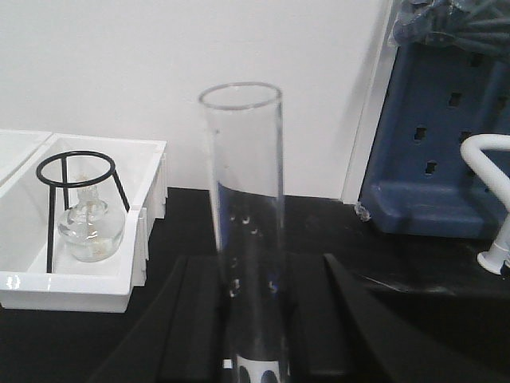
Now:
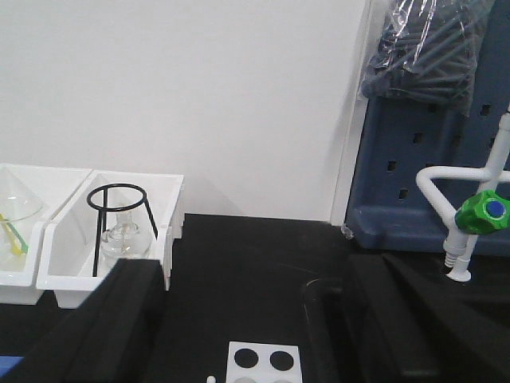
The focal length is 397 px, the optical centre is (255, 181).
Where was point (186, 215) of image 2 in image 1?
[169, 189]
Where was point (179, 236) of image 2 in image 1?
[161, 216]
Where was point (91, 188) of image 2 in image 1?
[45, 156]
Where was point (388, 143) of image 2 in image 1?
[418, 105]
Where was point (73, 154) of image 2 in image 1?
[31, 114]
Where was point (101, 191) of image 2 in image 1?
[57, 161]
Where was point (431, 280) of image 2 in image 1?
[464, 273]
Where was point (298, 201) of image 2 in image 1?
[304, 175]
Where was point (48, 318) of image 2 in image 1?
out of view
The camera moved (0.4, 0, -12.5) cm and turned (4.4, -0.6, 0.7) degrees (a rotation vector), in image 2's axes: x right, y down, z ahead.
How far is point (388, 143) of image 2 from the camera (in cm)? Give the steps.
Same point in image 1: (418, 105)
Lens distortion: small
With the camera's turn undone = (418, 105) rotated by (-4.4, 0.6, -0.7) degrees = (420, 134)
Shift in x = 420 - 388 = 32 px
Pixels from centre = 420 - 255 = 165 px
Depth = (focal length * move right - pixels from centre * move ahead) / shift = (397 * 0.4 - 165 * (-12.5)) / 32 = (158.8 - (-2062.5)) / 32 = 2221.3 / 32 = 69.4 cm
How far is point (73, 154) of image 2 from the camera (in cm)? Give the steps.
Same point in image 1: (31, 114)
Lens distortion: small
With the camera's turn undone = (31, 114) rotated by (-4.4, 0.6, -0.7) degrees = (38, 148)
Shift in x = 38 - 73 = -35 px
Pixels from centre = 38 - 255 = -217 px
Depth = (focal length * move right - pixels from centre * move ahead) / shift = (397 * 0.4 - (-217) * (-12.5)) / (-35) = (158.8 - 2712.5) / (-35) = -2553.7 / (-35) = 73.0 cm
